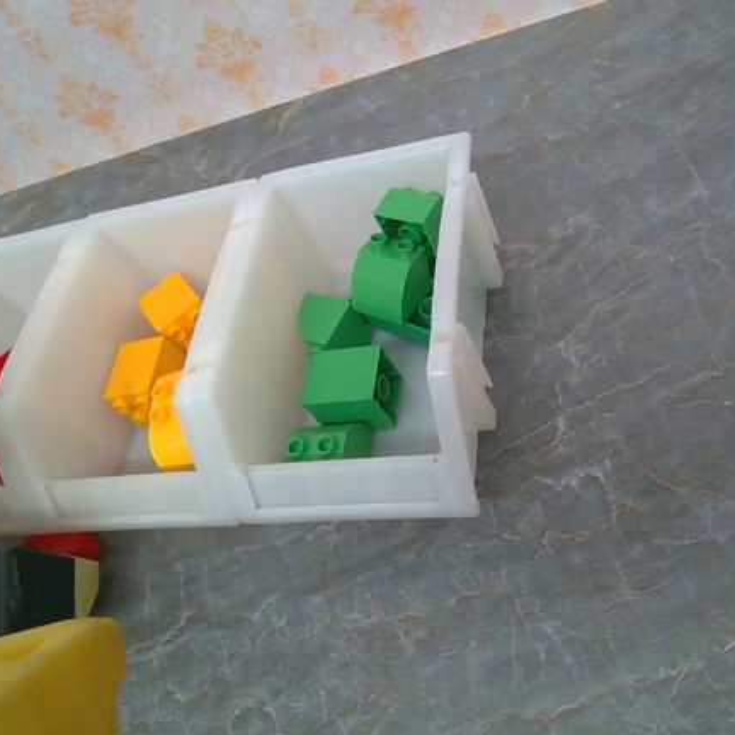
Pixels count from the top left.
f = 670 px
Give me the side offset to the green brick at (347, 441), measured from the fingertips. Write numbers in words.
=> five centimetres to the left
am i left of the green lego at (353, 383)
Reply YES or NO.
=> NO
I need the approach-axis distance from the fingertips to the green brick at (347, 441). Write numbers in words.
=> twenty-one centimetres
